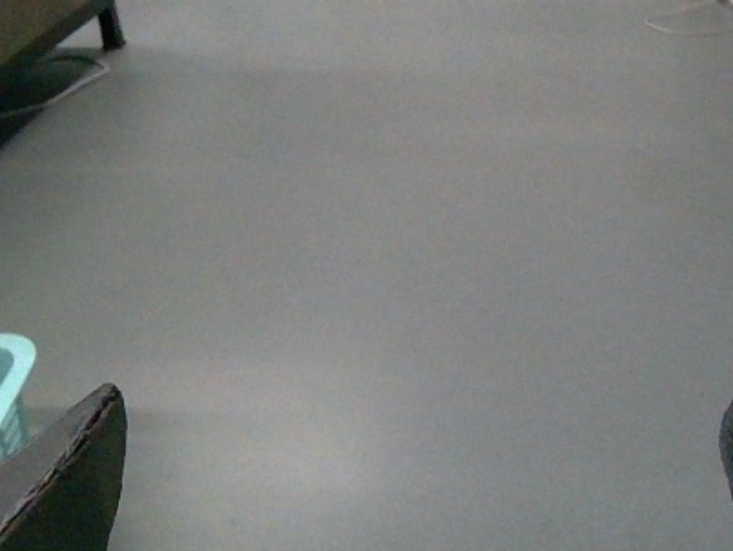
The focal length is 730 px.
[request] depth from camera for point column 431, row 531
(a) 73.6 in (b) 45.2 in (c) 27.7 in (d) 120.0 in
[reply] c
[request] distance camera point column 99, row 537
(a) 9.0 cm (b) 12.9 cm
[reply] a
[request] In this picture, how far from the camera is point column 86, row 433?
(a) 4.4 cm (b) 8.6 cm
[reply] b
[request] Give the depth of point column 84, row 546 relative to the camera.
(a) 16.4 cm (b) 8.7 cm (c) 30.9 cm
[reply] b
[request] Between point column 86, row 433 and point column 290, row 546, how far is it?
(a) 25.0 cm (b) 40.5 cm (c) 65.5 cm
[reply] c
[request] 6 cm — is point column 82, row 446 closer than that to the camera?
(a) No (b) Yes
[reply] a
